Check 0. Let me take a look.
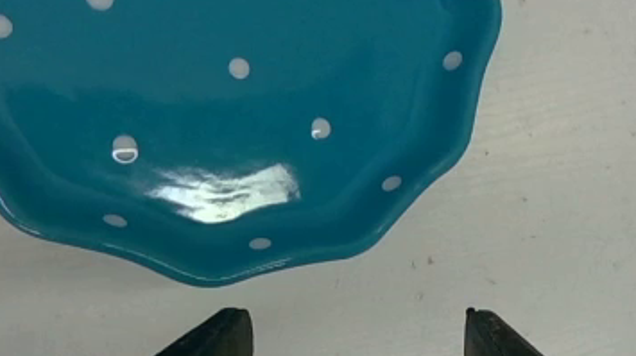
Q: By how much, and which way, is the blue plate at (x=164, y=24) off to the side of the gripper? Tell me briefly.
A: 2.4 in left, approximately.
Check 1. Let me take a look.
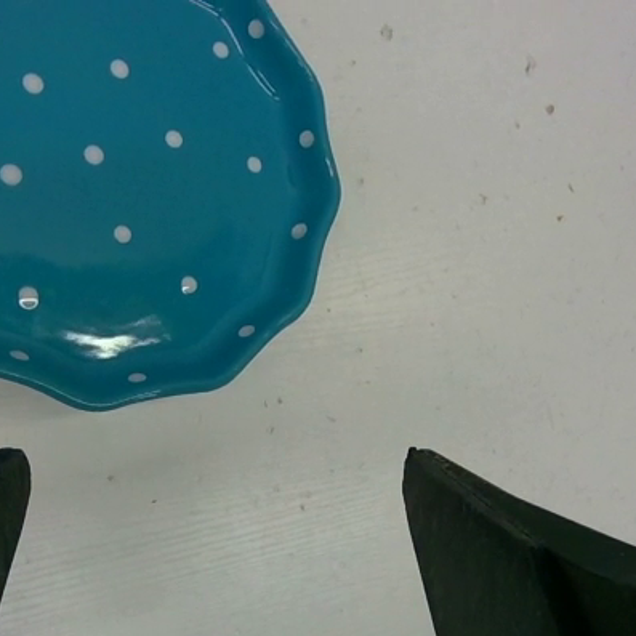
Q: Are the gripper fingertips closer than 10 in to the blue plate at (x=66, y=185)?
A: Yes.
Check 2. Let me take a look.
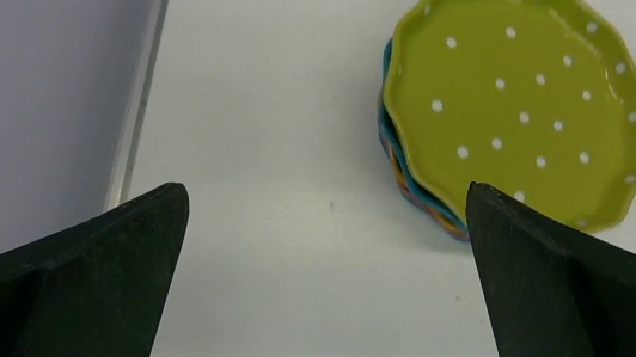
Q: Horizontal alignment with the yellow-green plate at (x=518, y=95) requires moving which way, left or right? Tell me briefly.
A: Right, no doubt.
